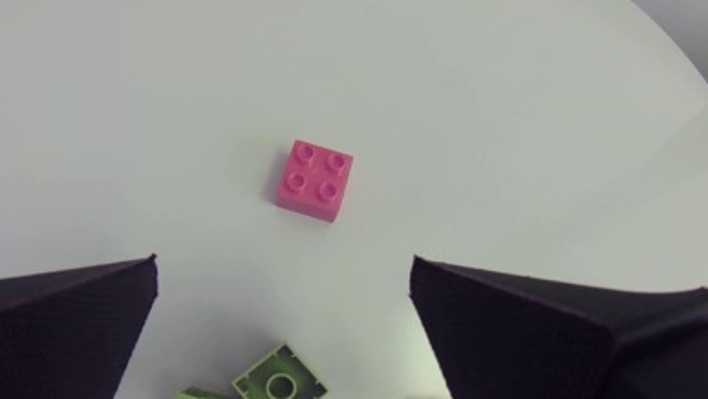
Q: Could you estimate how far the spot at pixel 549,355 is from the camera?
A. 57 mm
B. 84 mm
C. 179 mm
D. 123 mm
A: A
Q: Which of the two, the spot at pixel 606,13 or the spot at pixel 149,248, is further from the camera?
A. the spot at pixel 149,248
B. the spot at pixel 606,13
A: B
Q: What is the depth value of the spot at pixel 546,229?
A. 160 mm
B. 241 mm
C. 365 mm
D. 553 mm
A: B
